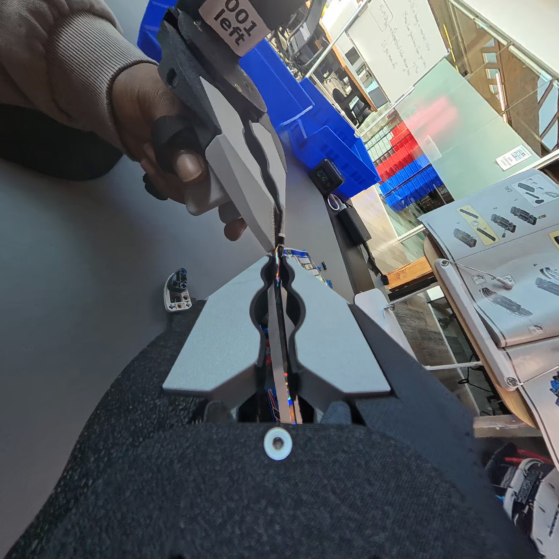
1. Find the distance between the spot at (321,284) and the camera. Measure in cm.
10.7 centimetres
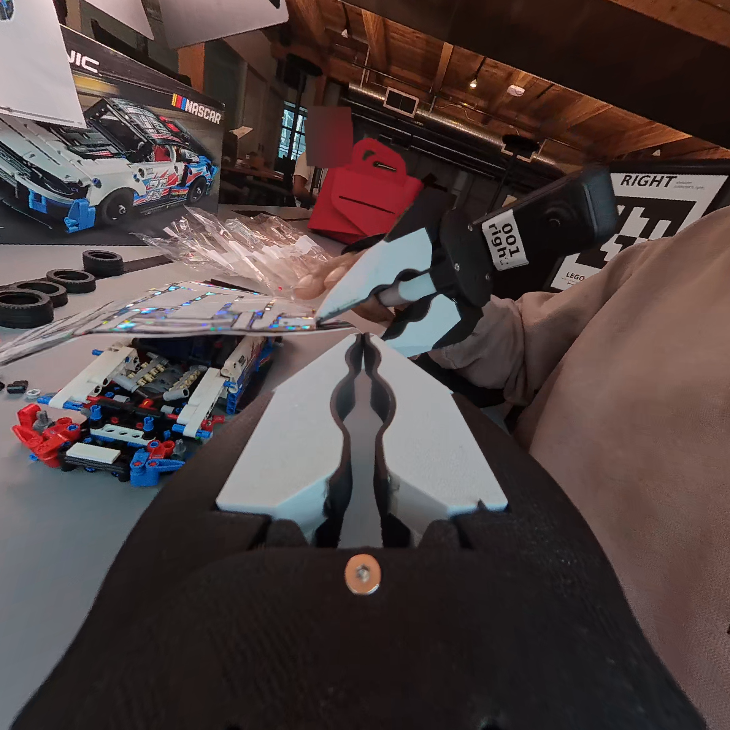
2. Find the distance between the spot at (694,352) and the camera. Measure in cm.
22.3 centimetres
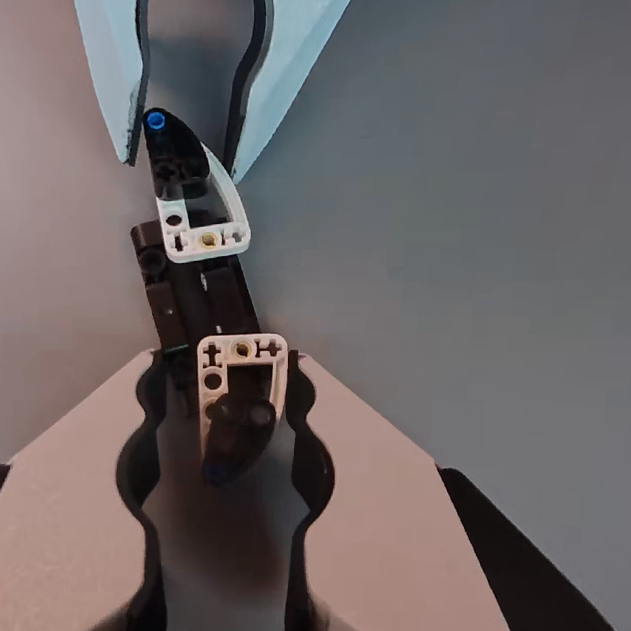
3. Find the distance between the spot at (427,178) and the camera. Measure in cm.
18.8 centimetres
